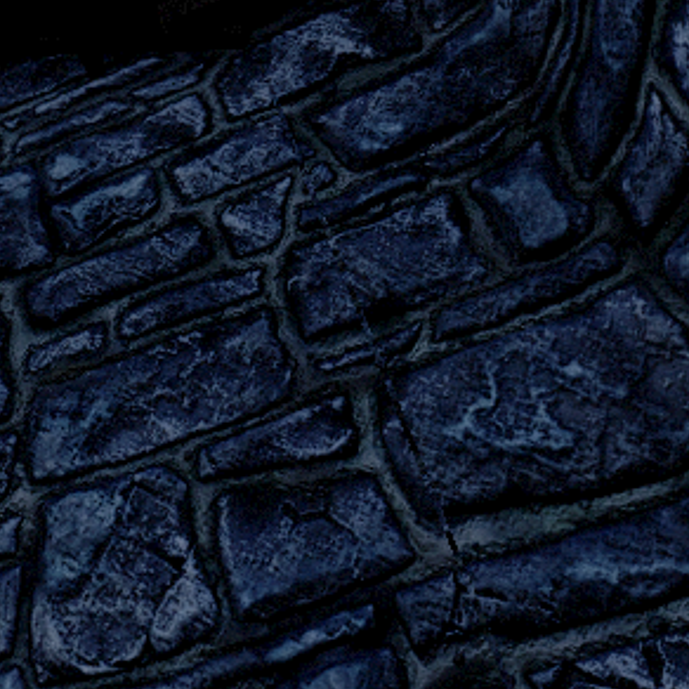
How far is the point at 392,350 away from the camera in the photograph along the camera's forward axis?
319 cm

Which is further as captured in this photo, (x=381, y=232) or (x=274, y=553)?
(x=381, y=232)

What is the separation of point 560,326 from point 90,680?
7.51 ft

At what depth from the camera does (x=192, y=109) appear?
13.9 feet

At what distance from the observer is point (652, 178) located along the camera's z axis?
3000mm

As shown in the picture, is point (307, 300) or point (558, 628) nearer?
point (558, 628)

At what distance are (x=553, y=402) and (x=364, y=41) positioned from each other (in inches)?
92.2

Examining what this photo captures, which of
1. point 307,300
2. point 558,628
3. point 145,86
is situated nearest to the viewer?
point 558,628

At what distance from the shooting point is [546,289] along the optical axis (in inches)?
126

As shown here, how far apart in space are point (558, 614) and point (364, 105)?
8.71 ft

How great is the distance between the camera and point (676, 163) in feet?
9.41

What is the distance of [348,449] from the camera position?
2.98 meters

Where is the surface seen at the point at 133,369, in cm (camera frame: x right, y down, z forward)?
(-96, 13, 340)

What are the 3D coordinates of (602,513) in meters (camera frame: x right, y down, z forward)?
(0.92, 0.61, 2.66)

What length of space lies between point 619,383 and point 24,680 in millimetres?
2547

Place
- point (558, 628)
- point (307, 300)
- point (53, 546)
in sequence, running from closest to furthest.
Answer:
point (558, 628) → point (53, 546) → point (307, 300)

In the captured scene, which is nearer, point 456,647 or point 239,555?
point 456,647

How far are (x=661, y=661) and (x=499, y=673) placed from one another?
1.70 ft

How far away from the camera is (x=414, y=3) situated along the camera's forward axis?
4.29m

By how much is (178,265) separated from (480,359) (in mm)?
1533

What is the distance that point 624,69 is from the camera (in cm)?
303

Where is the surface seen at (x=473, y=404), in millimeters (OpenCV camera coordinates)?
(503, 253, 2986)

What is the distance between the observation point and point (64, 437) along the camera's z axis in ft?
10.8
